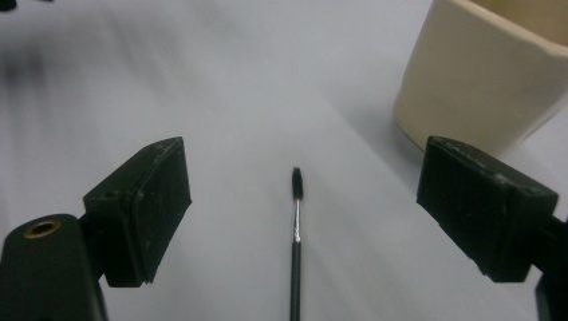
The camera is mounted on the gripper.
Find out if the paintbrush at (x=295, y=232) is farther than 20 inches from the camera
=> no
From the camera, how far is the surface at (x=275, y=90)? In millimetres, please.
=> 268 millimetres
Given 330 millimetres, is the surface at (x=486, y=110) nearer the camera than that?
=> yes
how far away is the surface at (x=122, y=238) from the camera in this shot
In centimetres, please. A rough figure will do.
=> 6 centimetres
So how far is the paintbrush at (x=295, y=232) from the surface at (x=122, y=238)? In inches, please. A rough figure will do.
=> 6 inches
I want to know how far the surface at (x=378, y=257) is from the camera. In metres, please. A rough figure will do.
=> 0.18 metres
